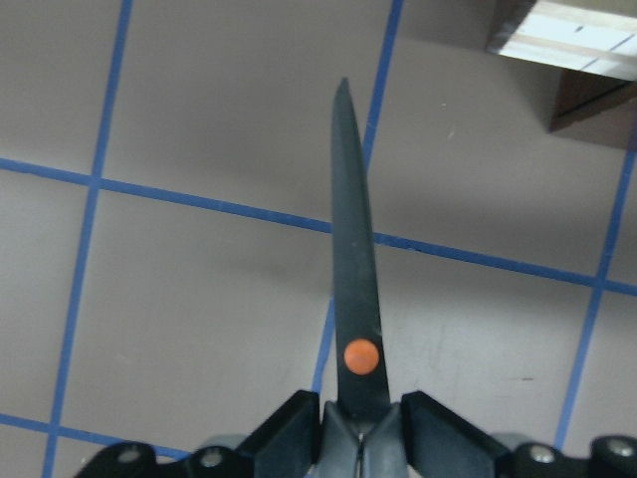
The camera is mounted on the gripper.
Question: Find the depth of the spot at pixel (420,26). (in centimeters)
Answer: Close to 41 cm.

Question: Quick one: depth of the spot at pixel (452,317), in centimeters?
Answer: 43 cm.

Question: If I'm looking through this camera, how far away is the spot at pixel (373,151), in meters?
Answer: It's roughly 0.42 m from the lens.

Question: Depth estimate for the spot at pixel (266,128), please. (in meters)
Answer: The spot at pixel (266,128) sits about 0.42 m away.

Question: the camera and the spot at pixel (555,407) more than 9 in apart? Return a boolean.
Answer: true

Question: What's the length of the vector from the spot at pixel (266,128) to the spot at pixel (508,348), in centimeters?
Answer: Roughly 31 cm in a straight line.

